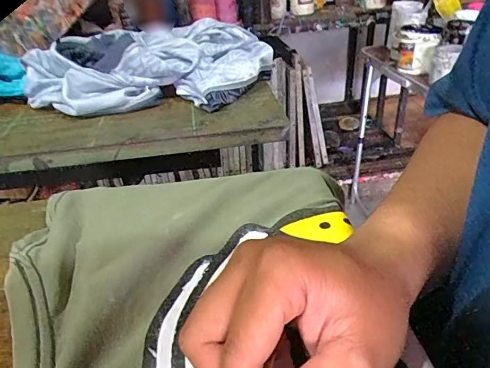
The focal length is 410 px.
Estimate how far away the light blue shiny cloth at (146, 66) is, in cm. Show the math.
Endpoints: (26, 72), (273, 62)
Physical span ≈ 32.5 cm
Apparent span = √((273 - 26)² + (72 - 62)²) = 247 px
Depth = focal length × physical span / apparent span = 410 × 32.5 / 247 = 53.9 cm
